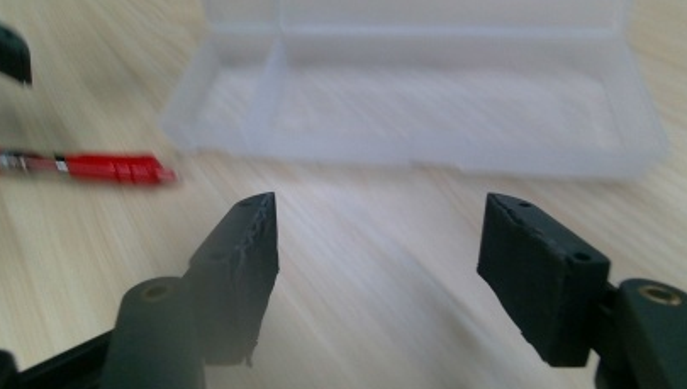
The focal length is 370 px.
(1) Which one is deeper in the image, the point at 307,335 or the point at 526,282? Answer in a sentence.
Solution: Given the point at 526,282 and the point at 307,335, the farther one from the lens is the point at 307,335.
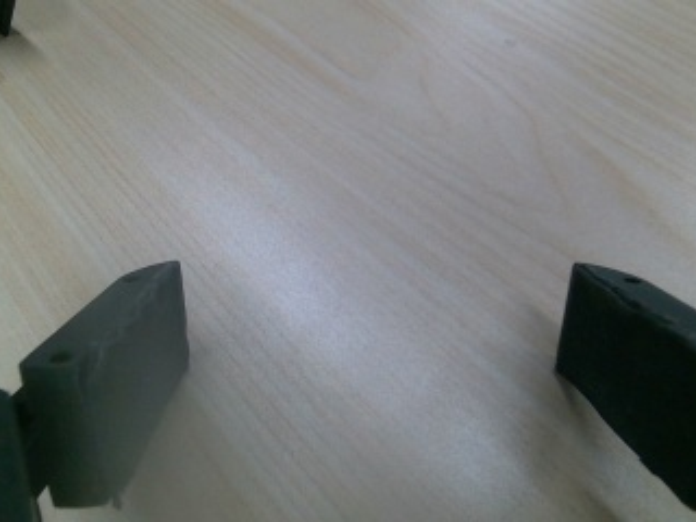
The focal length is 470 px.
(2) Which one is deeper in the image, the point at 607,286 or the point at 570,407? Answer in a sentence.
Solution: Given the point at 570,407 and the point at 607,286, the farther one from the lens is the point at 570,407.
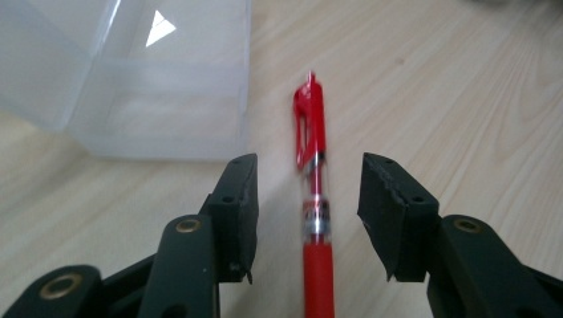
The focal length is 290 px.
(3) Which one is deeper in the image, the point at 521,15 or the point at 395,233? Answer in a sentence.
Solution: Given the point at 395,233 and the point at 521,15, the farther one from the lens is the point at 521,15.
